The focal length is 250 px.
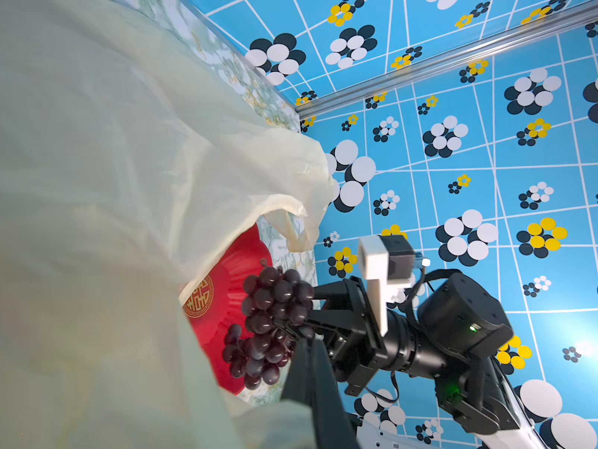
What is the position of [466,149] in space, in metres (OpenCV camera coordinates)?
(0.455, -0.189, 0.655)

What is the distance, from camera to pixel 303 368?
3.04 inches

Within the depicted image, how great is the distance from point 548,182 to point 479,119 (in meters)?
0.22

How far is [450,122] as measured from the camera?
668 mm

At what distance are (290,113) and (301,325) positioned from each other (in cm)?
63.5

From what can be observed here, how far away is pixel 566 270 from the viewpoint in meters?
0.57

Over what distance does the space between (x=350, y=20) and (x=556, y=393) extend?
0.93 metres

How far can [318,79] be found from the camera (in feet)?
2.30

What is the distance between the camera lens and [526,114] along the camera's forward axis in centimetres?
59.7

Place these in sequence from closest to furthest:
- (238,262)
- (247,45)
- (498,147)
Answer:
(238,262) < (247,45) < (498,147)

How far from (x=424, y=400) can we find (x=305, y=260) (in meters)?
0.48

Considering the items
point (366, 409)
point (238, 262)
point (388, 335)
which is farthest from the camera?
point (366, 409)

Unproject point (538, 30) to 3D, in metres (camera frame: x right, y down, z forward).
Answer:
(0.587, -0.444, 0.565)

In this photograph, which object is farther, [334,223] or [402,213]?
[334,223]

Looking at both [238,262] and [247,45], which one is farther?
[247,45]

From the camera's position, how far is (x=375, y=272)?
0.747ft

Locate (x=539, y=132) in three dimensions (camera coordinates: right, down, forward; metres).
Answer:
(0.596, -0.213, 0.588)

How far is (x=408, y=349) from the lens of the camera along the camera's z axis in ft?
0.87

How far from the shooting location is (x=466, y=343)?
250 mm

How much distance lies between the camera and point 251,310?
258 millimetres

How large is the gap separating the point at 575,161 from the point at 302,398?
2.747ft

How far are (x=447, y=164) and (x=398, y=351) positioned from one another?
58.5 cm

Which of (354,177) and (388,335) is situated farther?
(354,177)
